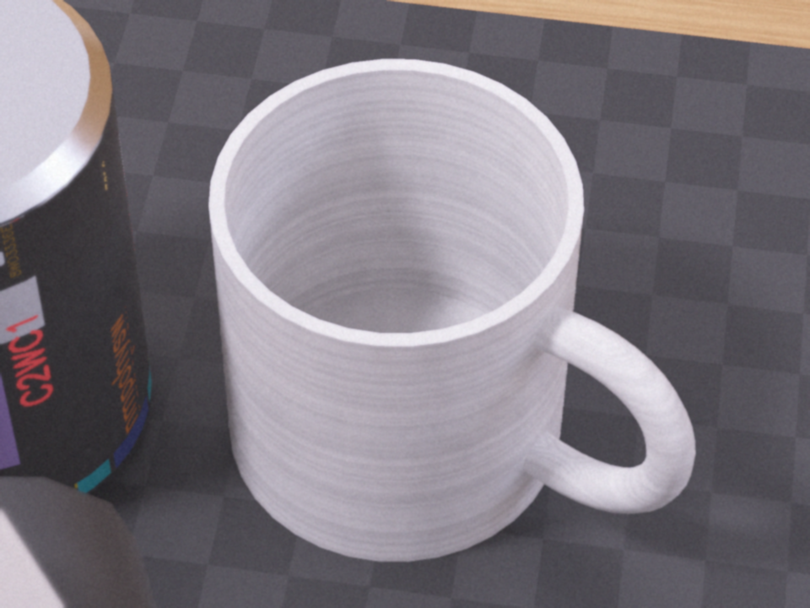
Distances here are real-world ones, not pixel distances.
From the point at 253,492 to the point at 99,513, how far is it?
0.235 metres

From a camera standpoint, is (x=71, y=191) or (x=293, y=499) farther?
(x=293, y=499)

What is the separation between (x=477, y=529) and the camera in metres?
0.528

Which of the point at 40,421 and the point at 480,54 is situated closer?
the point at 40,421

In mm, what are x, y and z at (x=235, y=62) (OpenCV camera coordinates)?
(-45, -64, 623)

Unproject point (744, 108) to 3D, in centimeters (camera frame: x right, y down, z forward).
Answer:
(8.8, -5.1, 61.4)

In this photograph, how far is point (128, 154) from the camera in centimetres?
60.3

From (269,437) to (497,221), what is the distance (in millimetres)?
74

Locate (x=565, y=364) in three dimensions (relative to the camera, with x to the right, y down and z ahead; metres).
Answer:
(0.035, 0.013, 0.520)

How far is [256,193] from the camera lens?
0.517 m

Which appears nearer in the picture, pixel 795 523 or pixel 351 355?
pixel 351 355

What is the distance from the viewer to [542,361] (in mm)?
495

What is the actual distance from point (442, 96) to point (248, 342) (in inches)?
2.82

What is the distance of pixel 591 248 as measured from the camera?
58.5 cm

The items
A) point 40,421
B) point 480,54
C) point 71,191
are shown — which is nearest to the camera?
point 71,191

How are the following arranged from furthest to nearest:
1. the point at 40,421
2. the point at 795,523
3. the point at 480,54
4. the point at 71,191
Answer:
the point at 480,54 > the point at 795,523 > the point at 40,421 > the point at 71,191

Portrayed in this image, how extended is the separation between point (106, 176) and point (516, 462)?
11.2 cm

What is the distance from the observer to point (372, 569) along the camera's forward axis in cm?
52.9

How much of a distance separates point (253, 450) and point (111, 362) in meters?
0.038

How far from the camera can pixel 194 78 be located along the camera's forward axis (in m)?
0.619

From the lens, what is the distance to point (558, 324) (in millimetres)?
482

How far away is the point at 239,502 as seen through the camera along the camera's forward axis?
0.539 m
